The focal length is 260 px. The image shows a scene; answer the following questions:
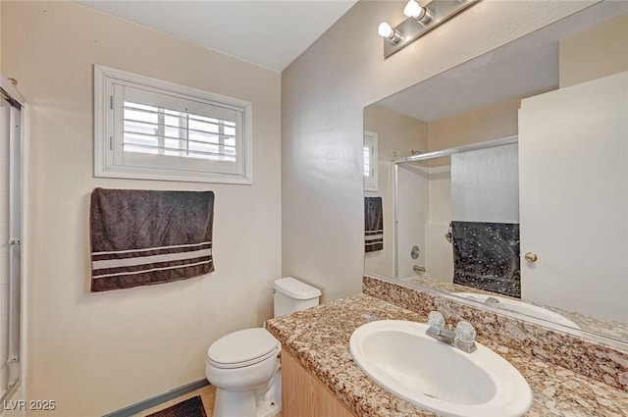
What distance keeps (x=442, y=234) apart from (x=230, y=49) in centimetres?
180

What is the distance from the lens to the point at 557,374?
0.66 metres

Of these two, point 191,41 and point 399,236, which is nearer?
point 399,236

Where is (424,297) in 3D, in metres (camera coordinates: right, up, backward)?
(0.45, -0.36, -1.05)

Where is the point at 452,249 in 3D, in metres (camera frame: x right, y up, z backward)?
(0.55, -0.16, -1.02)

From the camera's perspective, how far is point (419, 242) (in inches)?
45.1

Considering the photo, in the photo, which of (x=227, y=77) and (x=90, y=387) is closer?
(x=90, y=387)

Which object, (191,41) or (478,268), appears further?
(191,41)

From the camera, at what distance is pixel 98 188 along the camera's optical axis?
1409mm

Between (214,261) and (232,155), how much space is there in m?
0.76

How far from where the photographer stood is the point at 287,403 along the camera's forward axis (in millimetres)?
926

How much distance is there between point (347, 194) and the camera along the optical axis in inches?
56.7

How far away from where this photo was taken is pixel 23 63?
1288 mm

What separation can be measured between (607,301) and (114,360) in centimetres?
219

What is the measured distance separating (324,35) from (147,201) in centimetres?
148

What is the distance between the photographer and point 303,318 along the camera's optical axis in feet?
3.39

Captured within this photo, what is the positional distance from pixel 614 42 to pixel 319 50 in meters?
1.37

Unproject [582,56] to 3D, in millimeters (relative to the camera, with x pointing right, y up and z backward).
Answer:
(740, 419, -711)

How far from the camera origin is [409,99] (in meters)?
1.13

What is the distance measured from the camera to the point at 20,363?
1.27 metres

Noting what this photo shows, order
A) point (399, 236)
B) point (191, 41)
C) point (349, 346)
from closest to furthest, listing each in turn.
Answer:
point (349, 346) < point (399, 236) < point (191, 41)

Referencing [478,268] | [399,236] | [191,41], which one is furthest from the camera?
[191,41]

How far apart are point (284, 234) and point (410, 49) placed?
1.45 metres
